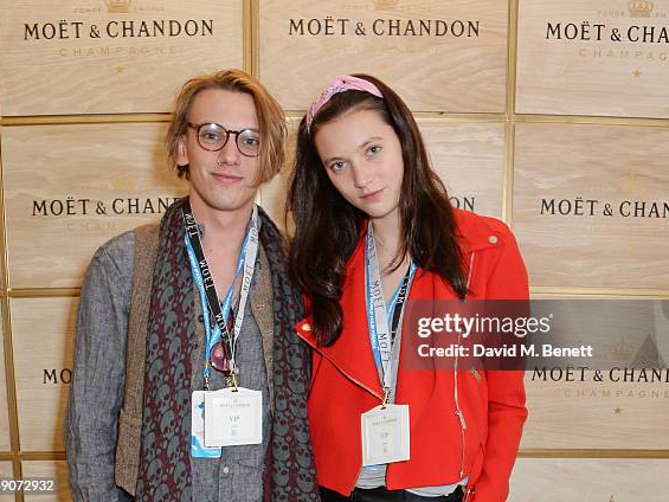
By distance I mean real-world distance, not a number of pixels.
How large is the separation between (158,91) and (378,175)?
131 cm

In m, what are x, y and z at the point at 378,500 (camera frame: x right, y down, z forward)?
(0.11, 0.63, 1.50)

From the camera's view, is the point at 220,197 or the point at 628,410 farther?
the point at 628,410

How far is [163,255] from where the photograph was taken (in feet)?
5.17

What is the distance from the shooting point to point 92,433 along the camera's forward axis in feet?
4.88

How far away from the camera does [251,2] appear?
2.36 metres

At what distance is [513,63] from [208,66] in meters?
1.22

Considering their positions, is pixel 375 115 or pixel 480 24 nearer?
pixel 375 115

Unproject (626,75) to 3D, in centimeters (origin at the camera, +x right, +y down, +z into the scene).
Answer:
(119, -72, 243)

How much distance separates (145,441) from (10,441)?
1413mm

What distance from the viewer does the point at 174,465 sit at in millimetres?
1467

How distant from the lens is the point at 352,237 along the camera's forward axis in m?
1.76

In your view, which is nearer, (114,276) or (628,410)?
(114,276)

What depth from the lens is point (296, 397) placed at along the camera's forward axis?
5.18ft

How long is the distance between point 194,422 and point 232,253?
458 millimetres

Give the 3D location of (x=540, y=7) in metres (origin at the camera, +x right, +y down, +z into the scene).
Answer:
(0.82, -0.97, 2.38)

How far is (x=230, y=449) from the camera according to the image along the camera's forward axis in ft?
4.99

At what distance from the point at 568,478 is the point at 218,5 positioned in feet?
7.85

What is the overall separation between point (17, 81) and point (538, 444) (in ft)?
8.52

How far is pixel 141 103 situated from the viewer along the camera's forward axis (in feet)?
7.99

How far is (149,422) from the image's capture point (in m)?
1.48
